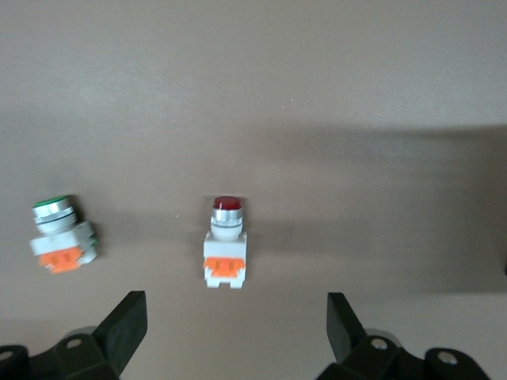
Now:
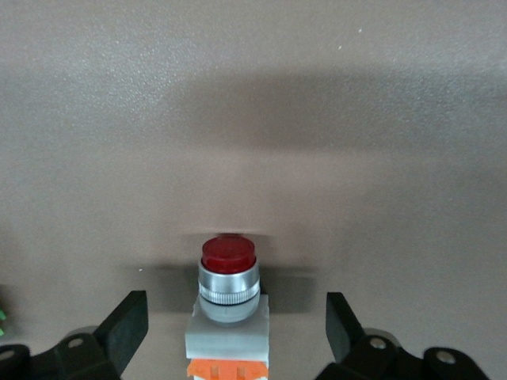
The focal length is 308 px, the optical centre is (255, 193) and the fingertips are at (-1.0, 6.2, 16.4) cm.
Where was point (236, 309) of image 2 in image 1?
[229, 230]
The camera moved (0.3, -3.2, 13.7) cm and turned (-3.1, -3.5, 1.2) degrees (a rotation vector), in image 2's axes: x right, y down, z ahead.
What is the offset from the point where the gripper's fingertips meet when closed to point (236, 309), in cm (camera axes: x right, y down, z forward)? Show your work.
Match in image 1: (229, 230)
Lens distortion: small
Without the rotation = (229, 230) rotated by (3.1, 3.5, -1.2) degrees = (249, 213)
Shift in y = 213 − 309 = -96 px
Pixels from centre = 213 − 193 = 20 px
Depth = (focal length × move down − pixels from centre × move ahead) ÷ shift = (308 × (-3.2) − 20 × 13.7) ÷ (-96) = (-985.6 − 274) ÷ (-96) = -1259.6 ÷ (-96) = 13.1 cm
Right of the camera = (x − centre x) × depth ÷ focal length = (236 − 255) × 13.1 ÷ 308 = -0.8 cm
Down from the camera = (y − centre y) × depth ÷ focal length = (309 − 193) × 13.1 ÷ 308 = 4.9 cm
From the fingertips = (right, down, depth) − fingertips = (-0.8, 4.9, 13.1) − (-1.0, 6.2, 16.4) = (0.2, -1.3, -3.3) cm
Between the fingers? maybe
